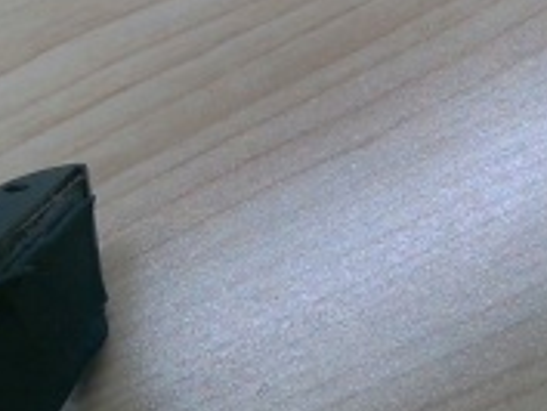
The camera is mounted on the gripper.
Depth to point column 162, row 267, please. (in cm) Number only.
10.7

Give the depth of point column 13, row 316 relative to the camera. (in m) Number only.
0.069

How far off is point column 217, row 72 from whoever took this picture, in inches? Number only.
4.8

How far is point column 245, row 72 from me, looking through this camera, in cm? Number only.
12.2

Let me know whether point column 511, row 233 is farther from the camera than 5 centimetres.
Yes.

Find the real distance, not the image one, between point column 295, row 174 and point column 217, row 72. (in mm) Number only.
25

